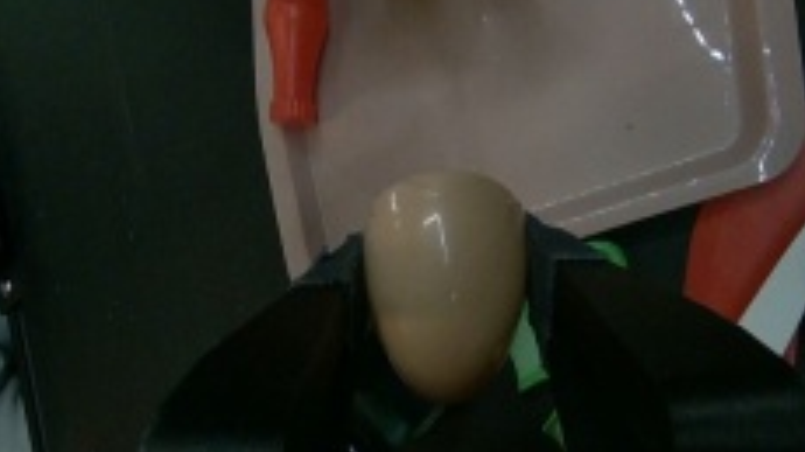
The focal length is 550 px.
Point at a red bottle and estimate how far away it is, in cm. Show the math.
Location: (292, 8)
Opposite edges: (269, 12), (328, 15)
Size in the image = sqrt((328 - 269)^2 + (15 - 12)^2) = 59 px
Physical size: about 3.3 cm
Distance = focal length * physical size / size in the image = 550 * 3.3 / 59 = 30.8 cm
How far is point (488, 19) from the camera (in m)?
0.307
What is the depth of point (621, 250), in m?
0.290
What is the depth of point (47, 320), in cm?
38.0
